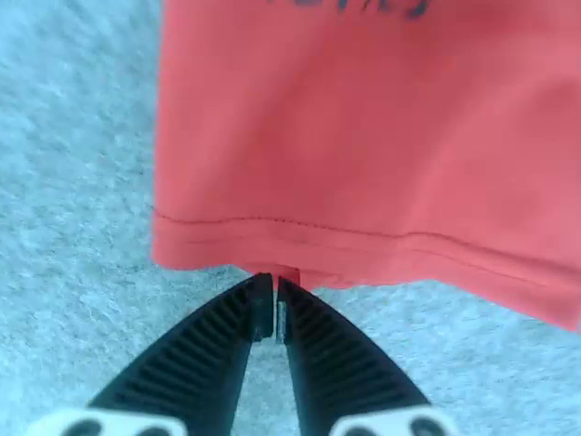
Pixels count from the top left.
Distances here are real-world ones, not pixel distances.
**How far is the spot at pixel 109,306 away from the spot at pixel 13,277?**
42 mm

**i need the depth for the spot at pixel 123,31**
136 mm

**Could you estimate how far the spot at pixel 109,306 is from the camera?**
190 mm

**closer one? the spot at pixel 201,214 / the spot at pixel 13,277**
the spot at pixel 201,214

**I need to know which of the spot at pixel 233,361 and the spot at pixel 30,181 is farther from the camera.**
the spot at pixel 30,181

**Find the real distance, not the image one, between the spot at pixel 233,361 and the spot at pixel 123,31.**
108 mm

